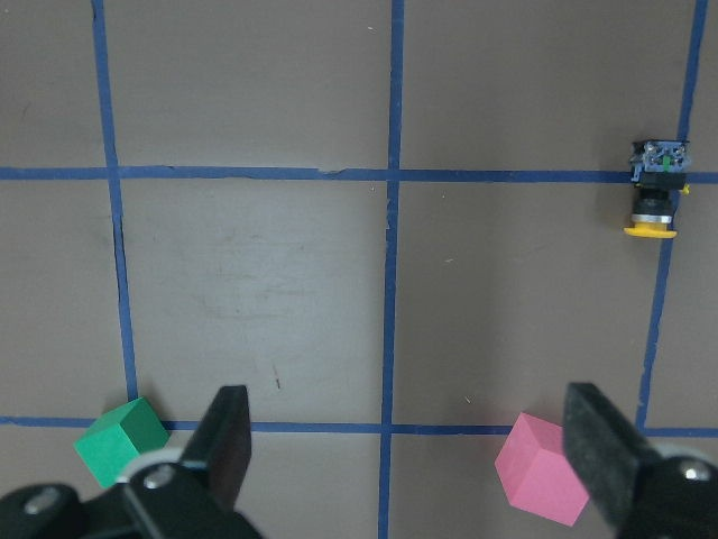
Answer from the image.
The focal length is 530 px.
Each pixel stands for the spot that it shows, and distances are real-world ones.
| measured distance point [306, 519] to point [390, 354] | 0.193 m |
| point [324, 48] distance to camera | 0.420 m |
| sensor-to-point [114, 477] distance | 0.451 m |
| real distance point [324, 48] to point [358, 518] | 0.435 m |
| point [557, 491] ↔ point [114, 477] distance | 0.376 m |
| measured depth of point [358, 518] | 0.519 m |
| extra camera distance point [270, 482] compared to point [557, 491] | 0.073 m |
